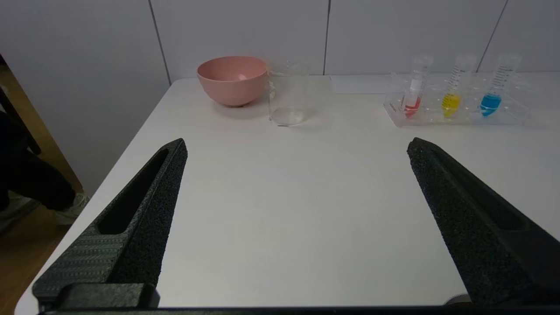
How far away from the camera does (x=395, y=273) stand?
0.30 m

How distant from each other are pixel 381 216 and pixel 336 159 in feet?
0.39

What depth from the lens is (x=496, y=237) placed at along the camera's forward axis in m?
0.07

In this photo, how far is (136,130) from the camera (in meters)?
0.85

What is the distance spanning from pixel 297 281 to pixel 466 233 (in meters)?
0.24

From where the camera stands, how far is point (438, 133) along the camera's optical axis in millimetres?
495

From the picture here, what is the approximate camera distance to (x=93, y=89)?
2.495 ft

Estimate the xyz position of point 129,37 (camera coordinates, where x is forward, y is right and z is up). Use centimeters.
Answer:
(66.9, -35.4, 28.1)

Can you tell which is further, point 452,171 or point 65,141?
point 65,141

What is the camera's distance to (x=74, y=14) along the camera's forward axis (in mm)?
635

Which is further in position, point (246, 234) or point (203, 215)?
point (203, 215)

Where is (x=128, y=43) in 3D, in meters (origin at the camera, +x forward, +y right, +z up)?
(0.677, -0.360, 0.272)

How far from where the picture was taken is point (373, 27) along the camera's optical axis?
657 mm

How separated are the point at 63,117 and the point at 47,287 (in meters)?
0.96

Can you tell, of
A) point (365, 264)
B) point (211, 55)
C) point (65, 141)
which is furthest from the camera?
point (65, 141)

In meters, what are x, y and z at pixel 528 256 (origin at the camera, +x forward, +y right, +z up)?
(0.066, 0.059, -0.024)

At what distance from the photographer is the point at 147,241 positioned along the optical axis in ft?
0.27

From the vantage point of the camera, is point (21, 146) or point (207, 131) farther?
point (21, 146)

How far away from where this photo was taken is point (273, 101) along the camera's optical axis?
1.784 ft

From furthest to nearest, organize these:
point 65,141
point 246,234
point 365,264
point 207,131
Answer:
point 65,141 → point 207,131 → point 246,234 → point 365,264

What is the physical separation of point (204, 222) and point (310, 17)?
52.0cm

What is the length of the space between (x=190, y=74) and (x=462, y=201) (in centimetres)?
73.7

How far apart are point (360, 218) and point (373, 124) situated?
22.4cm
